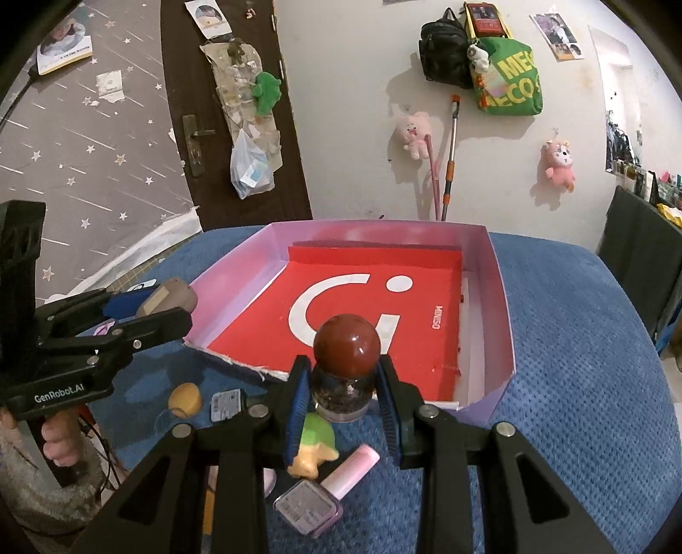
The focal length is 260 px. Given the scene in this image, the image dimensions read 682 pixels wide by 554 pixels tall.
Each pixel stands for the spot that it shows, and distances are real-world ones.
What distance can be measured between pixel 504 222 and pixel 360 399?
1420 millimetres

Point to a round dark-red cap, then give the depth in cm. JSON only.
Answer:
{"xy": [346, 366], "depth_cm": 9.5}

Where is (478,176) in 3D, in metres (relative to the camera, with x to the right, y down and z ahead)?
(0.680, -0.598, 1.082)

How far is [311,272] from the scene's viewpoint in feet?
1.230

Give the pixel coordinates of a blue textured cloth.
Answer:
[588, 362]

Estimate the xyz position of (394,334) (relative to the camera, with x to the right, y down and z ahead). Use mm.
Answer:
(52, 38, 254)

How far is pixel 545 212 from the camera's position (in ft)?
3.287

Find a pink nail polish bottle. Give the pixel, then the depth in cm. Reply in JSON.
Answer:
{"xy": [323, 494], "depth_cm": 12.6}

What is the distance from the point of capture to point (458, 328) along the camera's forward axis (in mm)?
241

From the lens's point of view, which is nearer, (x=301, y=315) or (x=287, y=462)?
(x=287, y=462)

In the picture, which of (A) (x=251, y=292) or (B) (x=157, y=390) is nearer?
(B) (x=157, y=390)

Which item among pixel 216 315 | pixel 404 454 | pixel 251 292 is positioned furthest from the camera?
pixel 251 292

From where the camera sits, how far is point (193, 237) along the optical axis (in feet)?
2.615

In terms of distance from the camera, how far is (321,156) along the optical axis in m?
1.360

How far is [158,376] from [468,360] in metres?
0.336

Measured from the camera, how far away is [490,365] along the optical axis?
17.9 centimetres

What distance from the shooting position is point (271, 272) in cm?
39.9

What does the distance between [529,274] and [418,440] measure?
0.338 m

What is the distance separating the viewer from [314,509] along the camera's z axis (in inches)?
4.65

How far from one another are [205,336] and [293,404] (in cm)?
25.9
